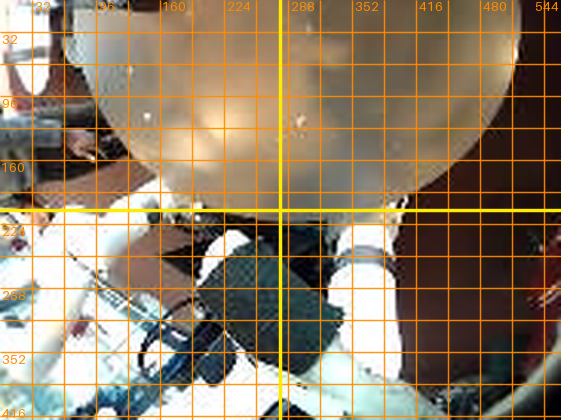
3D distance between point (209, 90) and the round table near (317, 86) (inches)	6.8
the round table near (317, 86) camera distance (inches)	11.7
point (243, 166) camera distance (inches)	15.7
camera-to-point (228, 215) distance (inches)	23.1
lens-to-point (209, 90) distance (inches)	13.2
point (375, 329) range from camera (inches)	9.8
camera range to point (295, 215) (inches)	16.7
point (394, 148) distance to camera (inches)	12.5
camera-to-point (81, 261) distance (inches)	12.9
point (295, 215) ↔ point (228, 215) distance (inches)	8.9
